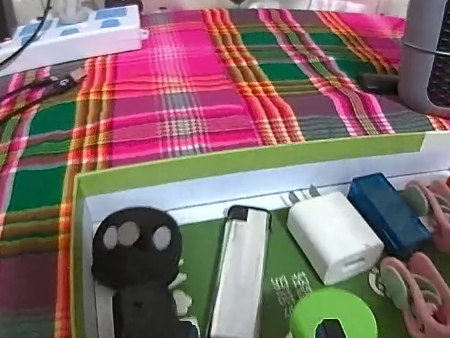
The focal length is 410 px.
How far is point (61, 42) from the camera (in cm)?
33.2
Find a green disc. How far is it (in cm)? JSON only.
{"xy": [355, 310], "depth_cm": 15.1}
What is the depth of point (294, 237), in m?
0.21
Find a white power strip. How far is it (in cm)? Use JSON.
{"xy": [33, 49], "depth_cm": 32.6}
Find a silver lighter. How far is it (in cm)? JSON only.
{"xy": [239, 280], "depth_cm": 18.2}
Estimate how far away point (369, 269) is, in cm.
20.3
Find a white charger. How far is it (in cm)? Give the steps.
Position in the image: (335, 243)
Edges: (311, 199), (359, 274)
Apparent span = √((359 - 311)² + (274 - 199)²) = 89 px
Physical span ≈ 4.4 cm
Depth = focal length · physical span / apparent span = 410 · 4.4 / 89 = 20.3 cm
